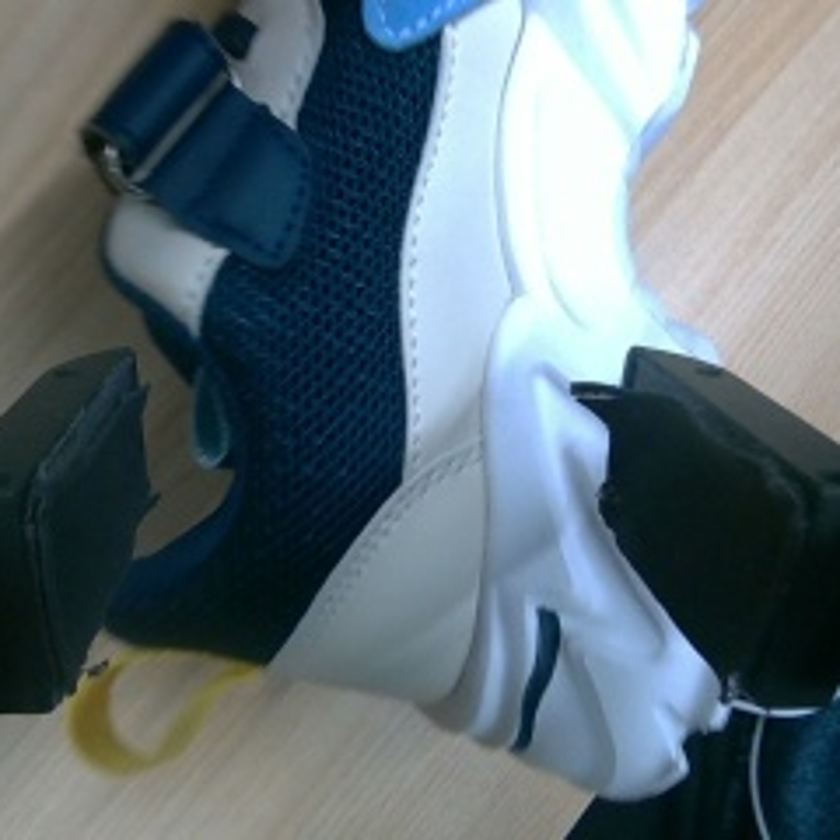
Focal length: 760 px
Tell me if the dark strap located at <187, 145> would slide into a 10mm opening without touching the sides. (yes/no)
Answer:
No
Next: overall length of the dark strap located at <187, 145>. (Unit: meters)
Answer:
0.033m
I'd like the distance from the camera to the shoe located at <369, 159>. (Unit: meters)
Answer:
0.113m
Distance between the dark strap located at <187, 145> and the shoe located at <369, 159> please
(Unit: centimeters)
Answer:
2.7cm
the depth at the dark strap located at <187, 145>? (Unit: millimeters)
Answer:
110mm
